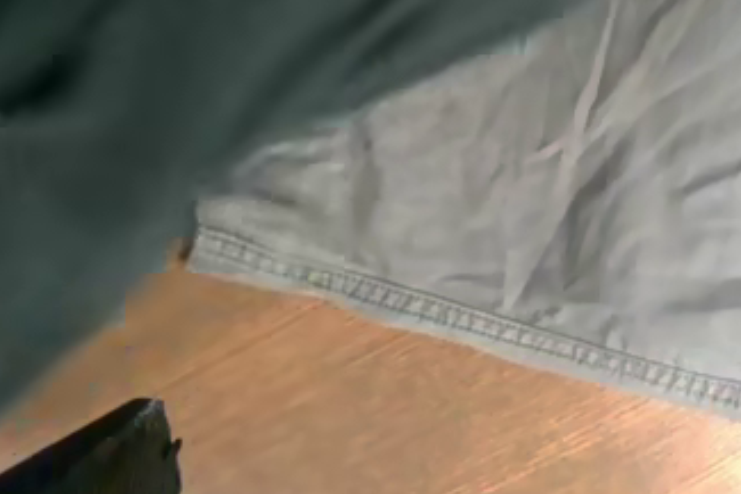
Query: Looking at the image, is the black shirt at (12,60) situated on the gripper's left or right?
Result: left
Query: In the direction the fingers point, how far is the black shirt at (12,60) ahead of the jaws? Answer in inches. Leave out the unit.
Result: 9
